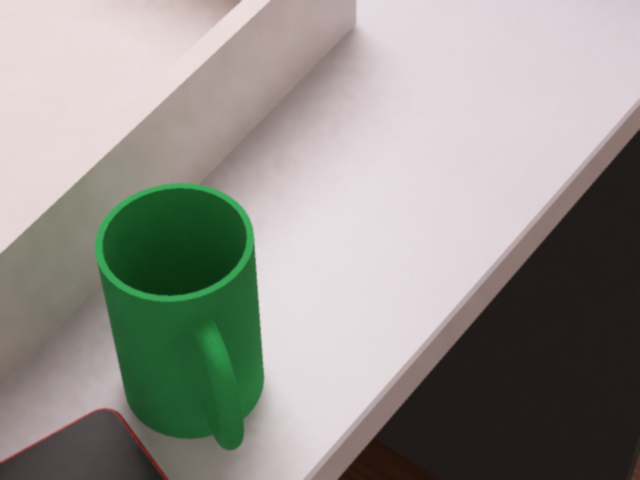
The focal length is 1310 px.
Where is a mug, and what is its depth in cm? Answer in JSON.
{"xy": [181, 329], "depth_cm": 53.7}
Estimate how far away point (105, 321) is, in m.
0.643
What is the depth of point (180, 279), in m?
0.610
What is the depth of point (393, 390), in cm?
62.2
